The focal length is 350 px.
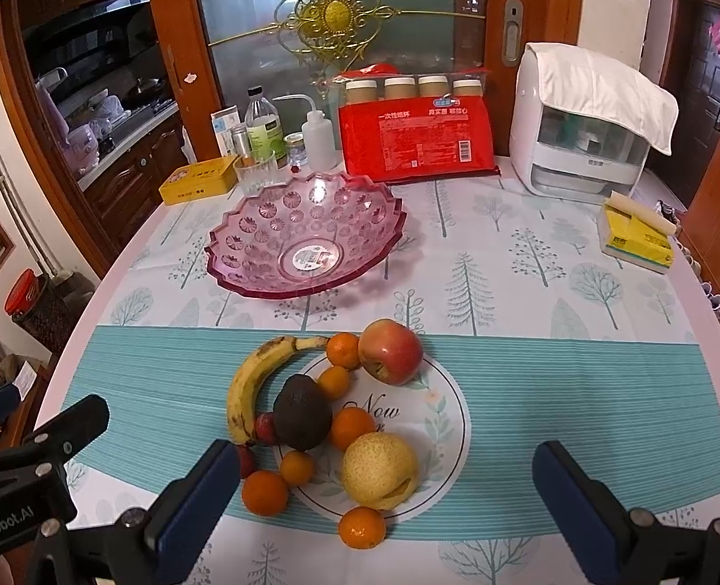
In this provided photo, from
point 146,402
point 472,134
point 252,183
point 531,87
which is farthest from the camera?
point 252,183

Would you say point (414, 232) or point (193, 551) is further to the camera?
point (414, 232)

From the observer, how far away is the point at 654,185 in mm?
666

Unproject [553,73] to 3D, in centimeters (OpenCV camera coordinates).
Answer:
(28.4, -35.5, 39.6)

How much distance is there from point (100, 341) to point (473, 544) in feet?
1.98

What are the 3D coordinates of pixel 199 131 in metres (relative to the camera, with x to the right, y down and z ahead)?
(-0.421, -0.432, 0.769)

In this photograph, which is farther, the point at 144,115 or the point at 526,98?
the point at 144,115

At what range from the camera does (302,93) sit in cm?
71.4

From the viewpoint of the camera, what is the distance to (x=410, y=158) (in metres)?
0.59

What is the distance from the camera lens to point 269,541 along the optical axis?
25.8 cm

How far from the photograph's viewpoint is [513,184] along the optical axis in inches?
24.14

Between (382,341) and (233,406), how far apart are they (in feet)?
0.56

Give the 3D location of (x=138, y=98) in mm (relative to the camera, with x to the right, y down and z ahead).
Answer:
(-1297, -1181, 1478)

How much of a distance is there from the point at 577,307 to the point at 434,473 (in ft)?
0.98

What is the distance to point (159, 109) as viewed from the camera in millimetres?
1570

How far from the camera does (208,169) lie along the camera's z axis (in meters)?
0.70

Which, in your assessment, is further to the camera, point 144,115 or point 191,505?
point 144,115

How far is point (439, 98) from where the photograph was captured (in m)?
0.54

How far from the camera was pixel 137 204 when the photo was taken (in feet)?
4.66

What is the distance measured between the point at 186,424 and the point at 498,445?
0.35m

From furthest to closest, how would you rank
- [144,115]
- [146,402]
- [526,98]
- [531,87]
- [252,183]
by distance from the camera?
[144,115], [252,183], [526,98], [531,87], [146,402]

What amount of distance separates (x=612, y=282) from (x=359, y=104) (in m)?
0.50

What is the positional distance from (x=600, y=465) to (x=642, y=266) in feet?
1.22
